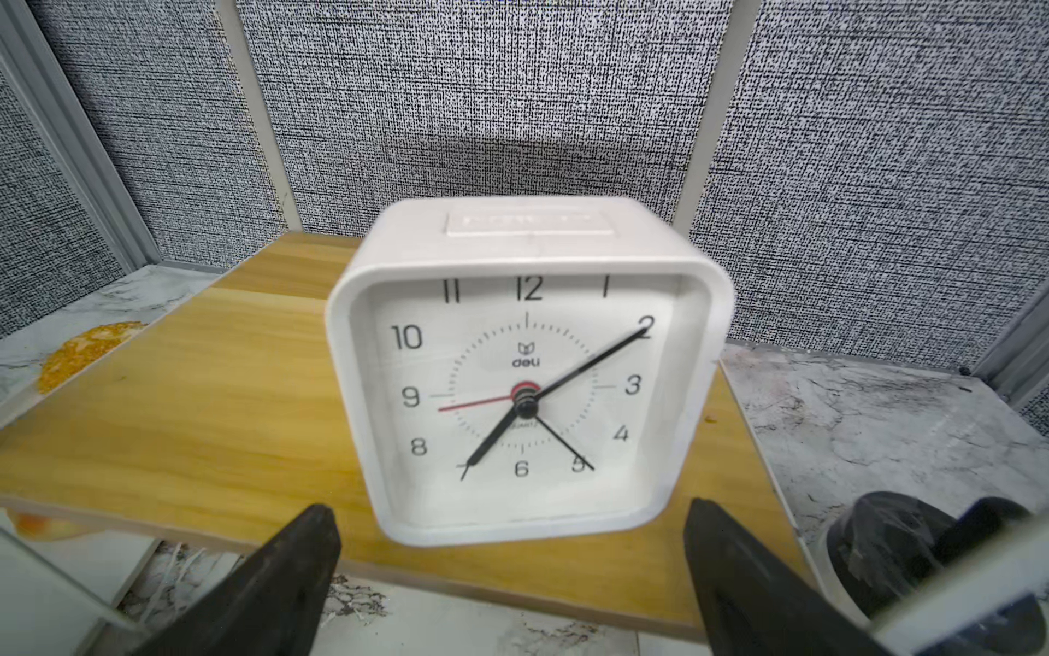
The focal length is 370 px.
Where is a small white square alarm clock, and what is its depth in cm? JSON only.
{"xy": [528, 370], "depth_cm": 9.8}
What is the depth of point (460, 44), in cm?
38.9
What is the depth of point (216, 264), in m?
0.593
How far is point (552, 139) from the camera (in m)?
0.421
